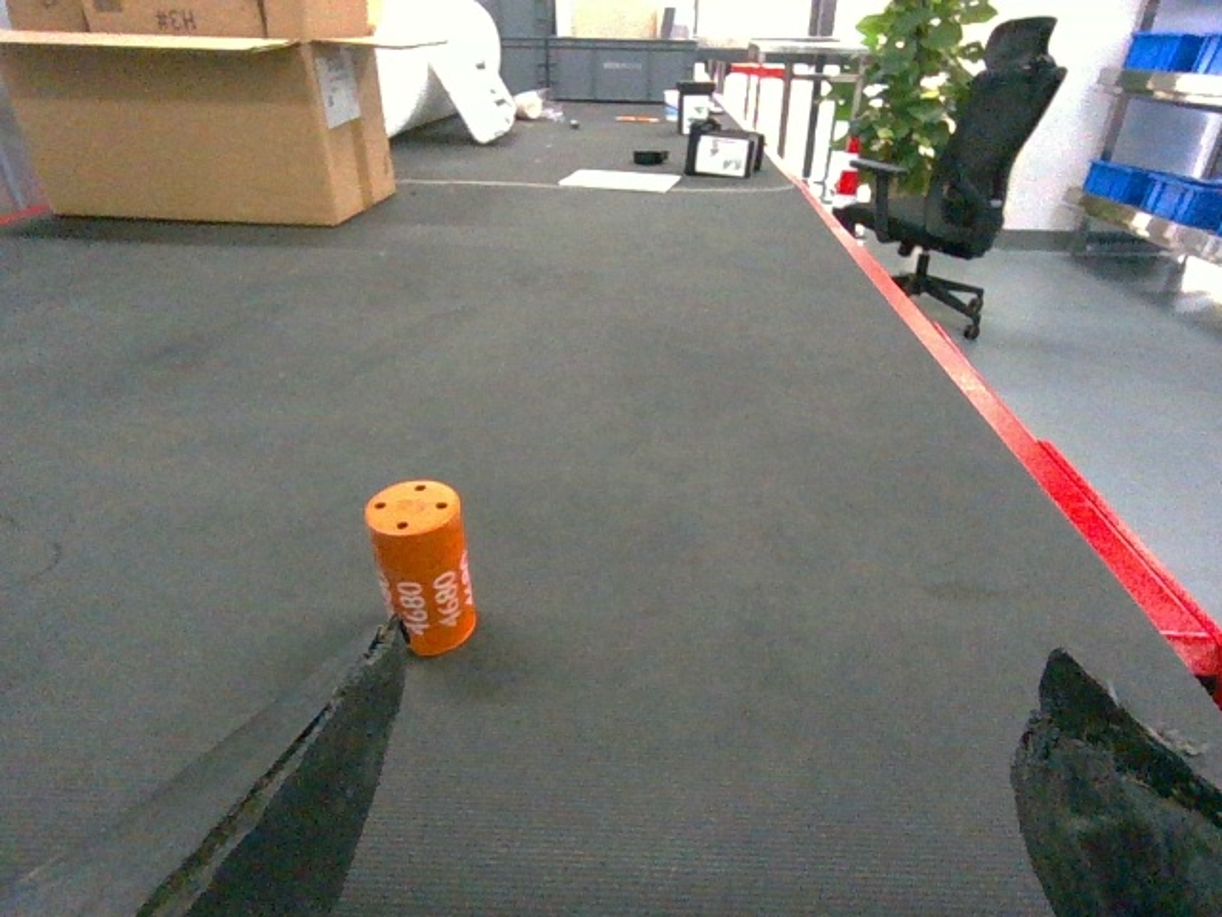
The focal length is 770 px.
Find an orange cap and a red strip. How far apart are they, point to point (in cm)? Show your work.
Orange cap: at (424, 566), depth: about 36.3 cm
Red strip: at (1070, 505), depth: about 53.5 cm
Difference across the image: about 40.7 cm
Depth difference = 53.5 - 36.3 = 17.2 cm
Straight-line distance = sqrt(difference across the image^2 + depth difference^2) = sqrt(40.7^2 + 17.2^2) = 44.2 cm
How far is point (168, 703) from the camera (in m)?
0.366
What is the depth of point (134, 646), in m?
0.397
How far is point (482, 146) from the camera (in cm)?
186.0
